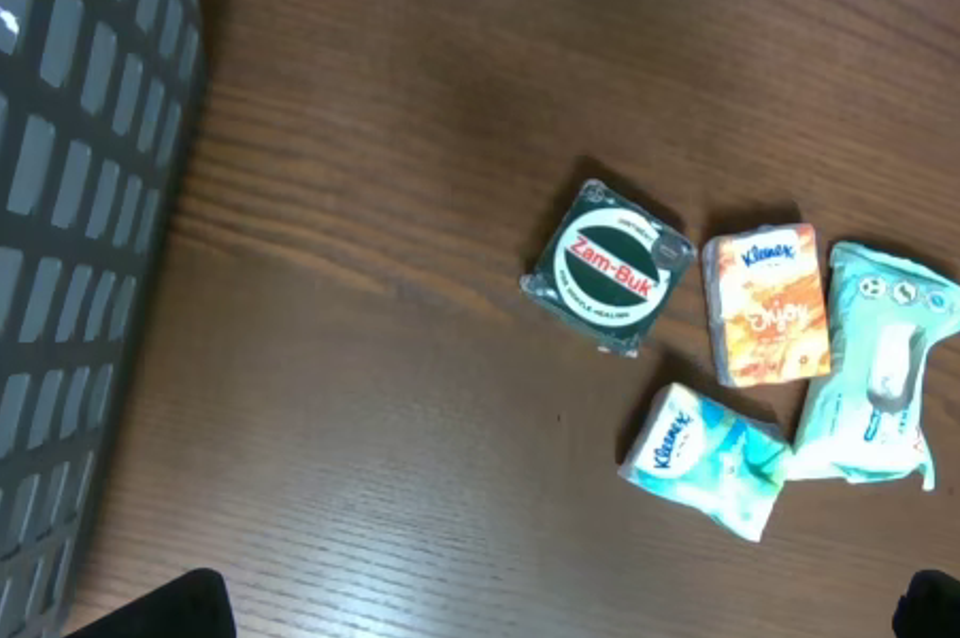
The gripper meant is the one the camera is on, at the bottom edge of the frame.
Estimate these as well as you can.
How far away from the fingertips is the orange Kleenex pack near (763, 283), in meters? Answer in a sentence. The distance separating the orange Kleenex pack near (763, 283) from the fingertips is 0.264 m.
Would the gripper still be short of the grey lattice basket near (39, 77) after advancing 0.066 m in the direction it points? Yes
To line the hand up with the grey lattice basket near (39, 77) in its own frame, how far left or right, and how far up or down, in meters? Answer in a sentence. To center the grey lattice basket near (39, 77) on the tool axis, the gripper moves 0.135 m left and 0.062 m up.
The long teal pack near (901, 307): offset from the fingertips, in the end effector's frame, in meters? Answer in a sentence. The fingertips will meet the long teal pack near (901, 307) after a gripper-frame move of 0.167 m right, 0.048 m down and 0.244 m forward.
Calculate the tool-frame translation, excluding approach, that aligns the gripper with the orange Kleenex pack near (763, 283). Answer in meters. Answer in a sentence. The in-plane displacement from the gripper axis to the orange Kleenex pack near (763, 283) amounts to 0.097 m right and 0.036 m down.
